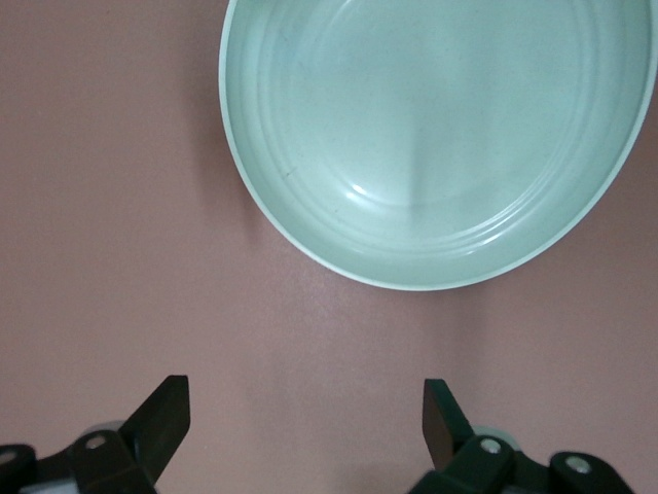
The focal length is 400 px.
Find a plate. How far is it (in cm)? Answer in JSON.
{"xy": [309, 242], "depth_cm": 21.8}
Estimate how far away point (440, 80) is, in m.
0.205
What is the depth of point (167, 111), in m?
0.218
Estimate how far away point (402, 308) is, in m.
0.254
